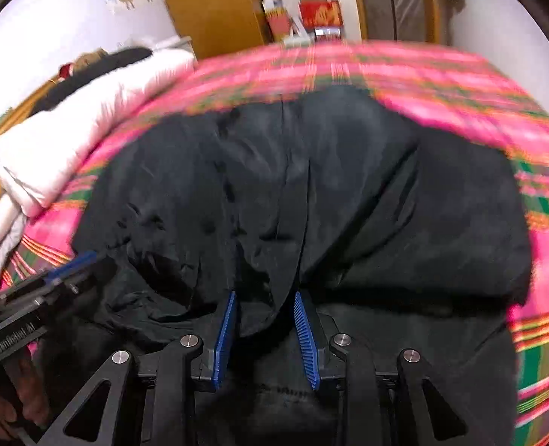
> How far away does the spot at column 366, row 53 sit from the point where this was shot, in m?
0.564 m
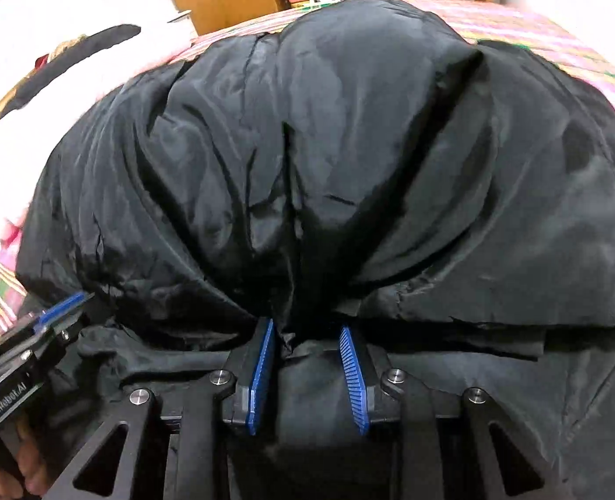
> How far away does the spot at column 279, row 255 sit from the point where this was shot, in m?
0.103 m
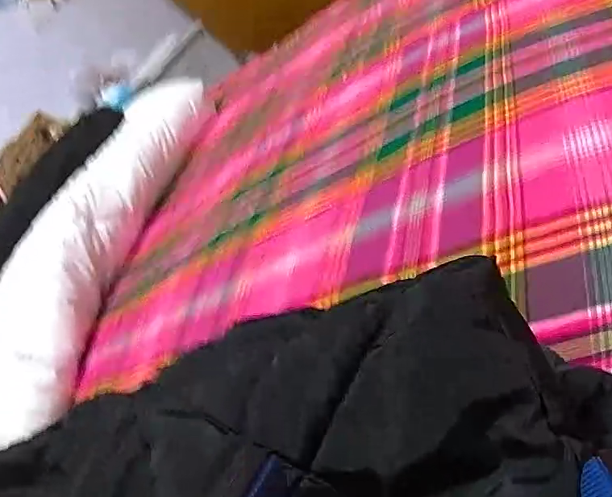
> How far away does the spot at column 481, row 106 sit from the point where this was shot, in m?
0.383 m
